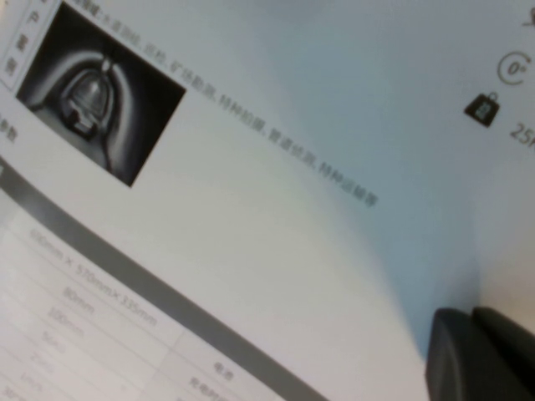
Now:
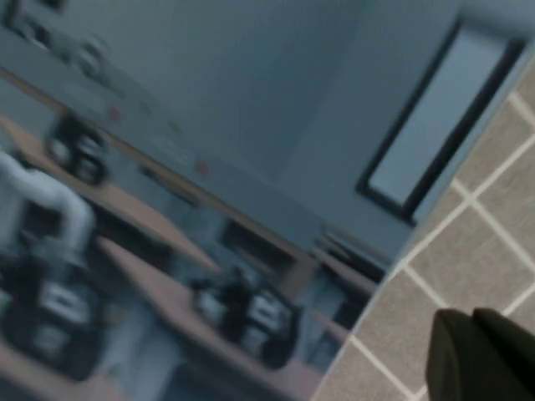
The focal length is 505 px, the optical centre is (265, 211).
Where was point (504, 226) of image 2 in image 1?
out of view
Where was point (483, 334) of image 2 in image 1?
on the gripper
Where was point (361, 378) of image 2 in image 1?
out of view
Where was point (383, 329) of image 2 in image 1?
out of view
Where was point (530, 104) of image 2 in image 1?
out of view
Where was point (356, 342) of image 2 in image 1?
out of view
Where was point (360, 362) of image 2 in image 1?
out of view
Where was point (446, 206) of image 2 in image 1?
out of view
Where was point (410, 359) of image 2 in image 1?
out of view
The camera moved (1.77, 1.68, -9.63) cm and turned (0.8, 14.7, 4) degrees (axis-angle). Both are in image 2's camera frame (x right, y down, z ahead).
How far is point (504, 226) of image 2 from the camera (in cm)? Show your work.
Match in image 1: out of view, so can't triangulate
Depth by eye ≈ 22.9 cm
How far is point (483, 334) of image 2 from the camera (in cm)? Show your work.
Match in image 1: it moves with the camera, so can't triangulate
Depth by eye ≈ 10.0 cm
